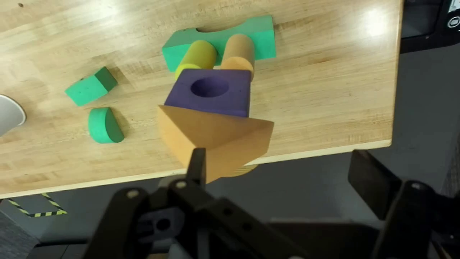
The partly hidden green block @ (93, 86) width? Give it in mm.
~37 mm
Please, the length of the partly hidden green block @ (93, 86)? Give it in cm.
~8.3 cm
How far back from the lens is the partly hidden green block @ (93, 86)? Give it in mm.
~451 mm
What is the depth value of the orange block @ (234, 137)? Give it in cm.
~20.5 cm
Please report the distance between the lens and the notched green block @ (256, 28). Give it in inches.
~13.6 in
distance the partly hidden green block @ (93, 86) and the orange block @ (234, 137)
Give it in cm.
~35.0 cm
